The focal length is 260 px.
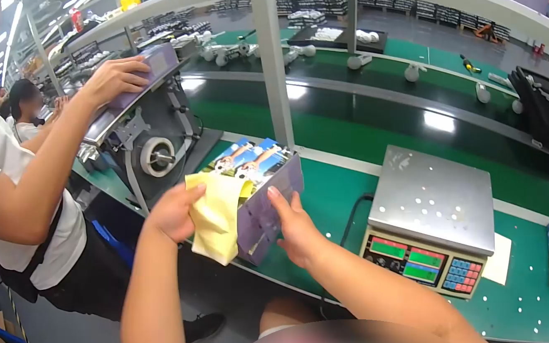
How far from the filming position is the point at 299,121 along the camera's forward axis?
1425 millimetres

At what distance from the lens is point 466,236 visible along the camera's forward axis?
0.368 metres

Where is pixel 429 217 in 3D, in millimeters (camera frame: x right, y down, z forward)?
(289, 85, 412)

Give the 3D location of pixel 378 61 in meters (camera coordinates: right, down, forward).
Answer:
(0.464, -0.521, 1.043)

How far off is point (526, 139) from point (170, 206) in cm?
111.9

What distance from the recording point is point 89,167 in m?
0.827

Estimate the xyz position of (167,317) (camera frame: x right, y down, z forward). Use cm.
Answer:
(-16.3, 20.5, 30.5)

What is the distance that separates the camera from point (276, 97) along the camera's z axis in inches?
22.95

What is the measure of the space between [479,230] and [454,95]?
770mm

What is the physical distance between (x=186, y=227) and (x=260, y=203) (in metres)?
0.135

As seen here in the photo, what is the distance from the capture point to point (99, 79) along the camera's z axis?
39.6 cm

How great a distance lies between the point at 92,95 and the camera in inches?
15.80

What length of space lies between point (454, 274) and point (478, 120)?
0.702m

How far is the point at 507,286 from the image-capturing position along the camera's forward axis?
0.338 metres

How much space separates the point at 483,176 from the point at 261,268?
54.4 centimetres

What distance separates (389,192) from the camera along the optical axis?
47.0 centimetres

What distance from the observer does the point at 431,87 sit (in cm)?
90.7

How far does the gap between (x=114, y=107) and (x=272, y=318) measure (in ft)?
2.213
